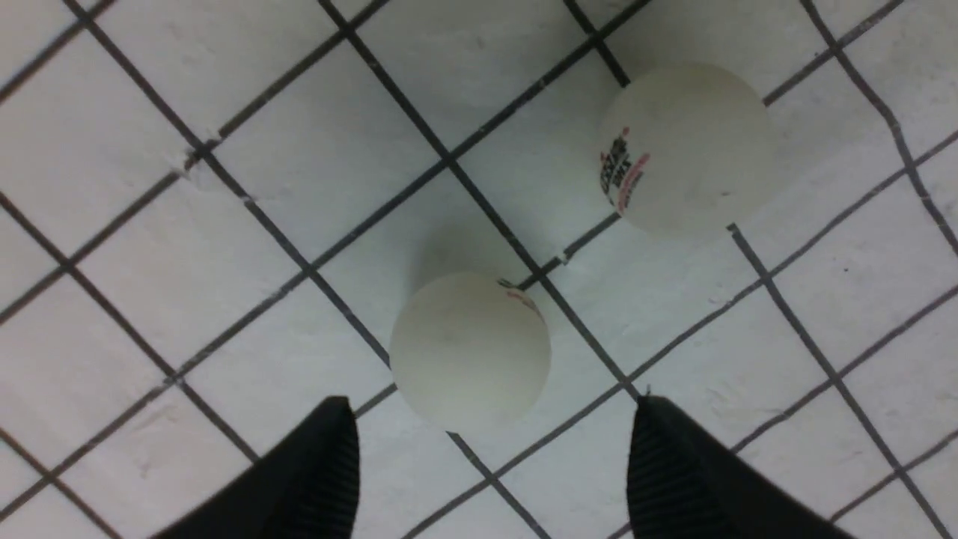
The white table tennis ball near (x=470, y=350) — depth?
Around 6.0 inches.

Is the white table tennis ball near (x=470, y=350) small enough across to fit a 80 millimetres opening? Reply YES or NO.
YES.

